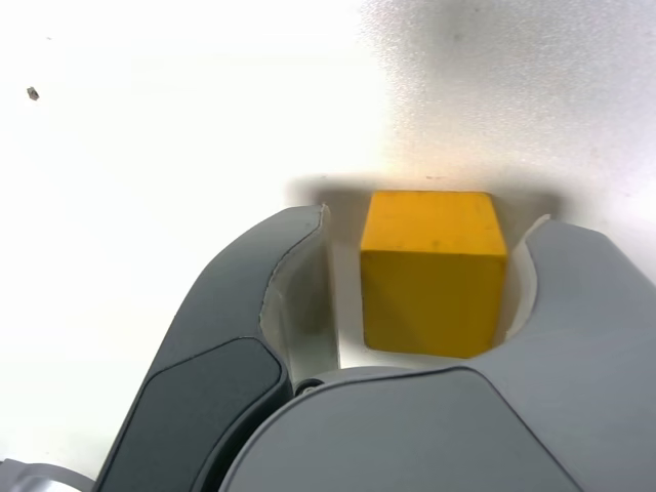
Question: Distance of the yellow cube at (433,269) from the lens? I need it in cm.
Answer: 11.0 centimeters.

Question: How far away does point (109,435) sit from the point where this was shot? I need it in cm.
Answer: 29.1 centimeters.

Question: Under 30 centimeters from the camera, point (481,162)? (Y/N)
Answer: Y.

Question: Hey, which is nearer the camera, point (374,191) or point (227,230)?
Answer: Point (374,191).

